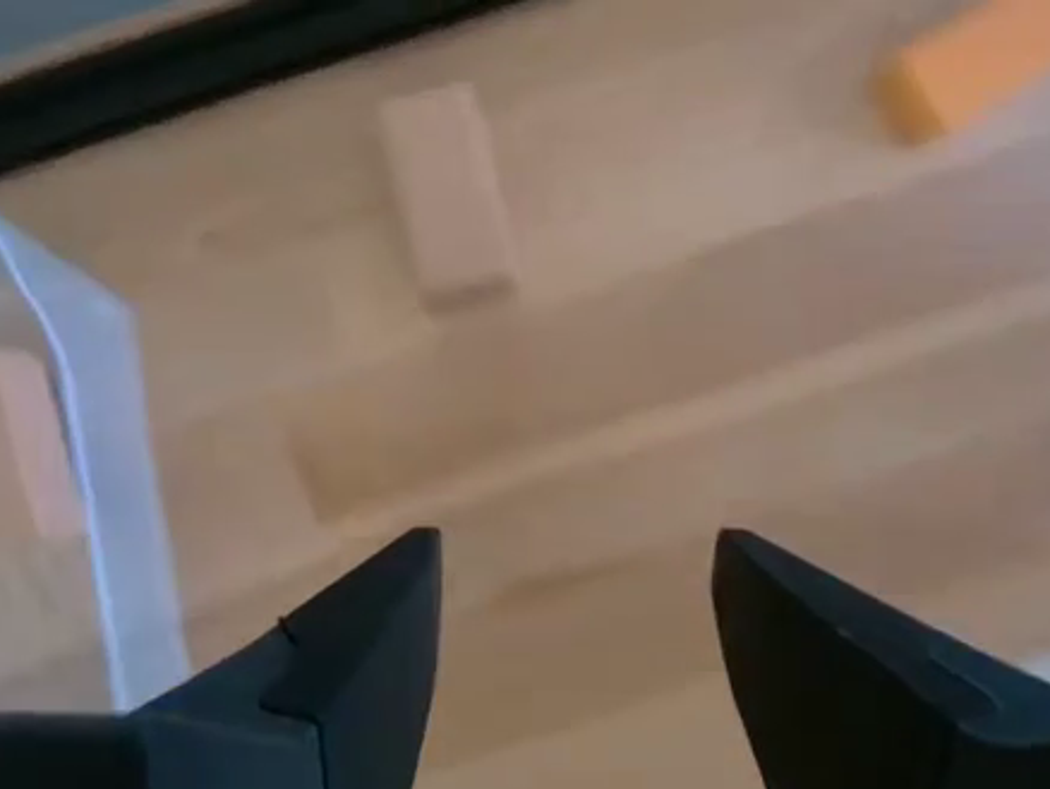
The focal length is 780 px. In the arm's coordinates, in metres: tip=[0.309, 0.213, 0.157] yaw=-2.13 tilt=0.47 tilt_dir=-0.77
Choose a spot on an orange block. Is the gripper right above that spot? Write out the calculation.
Orange block: at (960, 73)
Going straight down, the gripper lands at: (481, 542)
Error right in the image ≈ 0.171 m
Error up in the image ≈ 0.167 m
Image right, in the arm's axes = (cos(yaw), sin(yaw)) = (cos(-2.13), sin(-2.13)) = (-0.531, -0.848)
Image up, in the arm's axes = (-sin(yaw), cos(yaw)) = (0.848, -0.531)
Move = error right × image right + error up × image up = 0.171 × (-0.531, -0.848) + 0.167 × (0.848, -0.531) = (0.051, -0.234) m
Goal = tip + move = (0.309, 0.213) + (0.051, -0.234) = (0.360, -0.021) m
Distance to move = √(0.051² + (-0.234)²) = 0.239 m
Lined up (within 0.02 m)? 0.239 ≥ 0.02, so no
